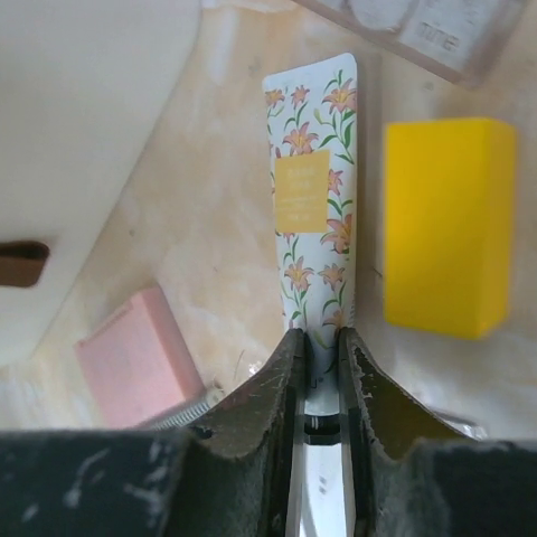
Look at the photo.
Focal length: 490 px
Can you estimate how wide the yellow block actually is? In cm, please.

3.3 centimeters.

depth of the yellow block
In cm, please.

11.1 centimeters.

How far does the pink compact lie from the point of view of this shot? In cm, please.

21.9 centimeters.

How far away from the viewer does the white floral tube sit? In cm, please.

13.9 centimeters.

Can you estimate how long the yellow block is? In cm, please.

4.9 centimeters.

